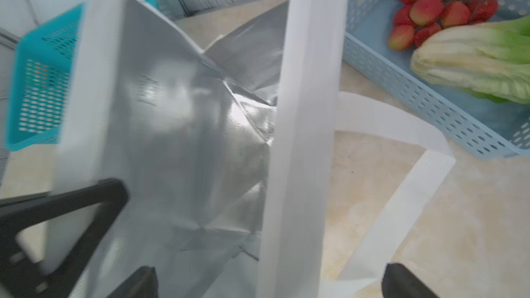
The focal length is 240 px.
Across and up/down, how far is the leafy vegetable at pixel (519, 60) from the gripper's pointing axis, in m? 0.299 m to the right and 0.032 m up.
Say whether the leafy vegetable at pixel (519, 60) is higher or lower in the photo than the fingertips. Higher.
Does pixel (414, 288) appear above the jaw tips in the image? No.
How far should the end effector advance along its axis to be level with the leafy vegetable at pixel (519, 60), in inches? 9.1 in.
